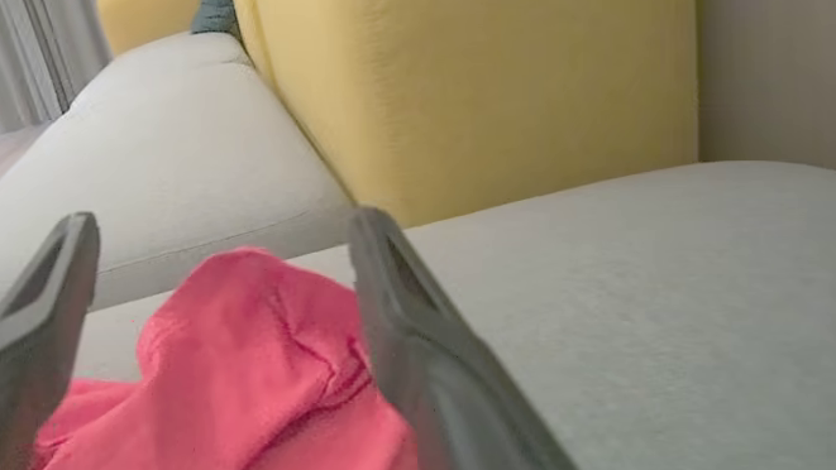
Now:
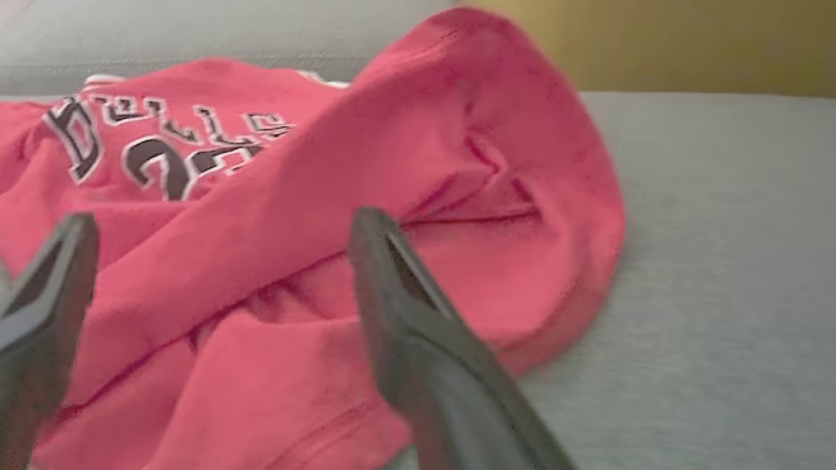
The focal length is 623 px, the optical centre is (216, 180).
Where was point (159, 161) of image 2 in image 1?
hidden
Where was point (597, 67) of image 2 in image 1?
[441, 194]
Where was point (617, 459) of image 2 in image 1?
out of view
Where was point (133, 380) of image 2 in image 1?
out of view
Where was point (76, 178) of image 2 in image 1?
out of view
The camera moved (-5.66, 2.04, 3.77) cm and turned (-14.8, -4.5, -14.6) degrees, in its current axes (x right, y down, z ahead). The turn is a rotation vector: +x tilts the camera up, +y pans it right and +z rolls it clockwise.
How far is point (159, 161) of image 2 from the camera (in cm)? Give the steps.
In image 1: hidden, so can't triangulate
Depth by eye ≈ 30.3 cm
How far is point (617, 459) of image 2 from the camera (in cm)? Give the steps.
In image 1: out of view, so can't triangulate
Depth by eye ≈ 18.5 cm
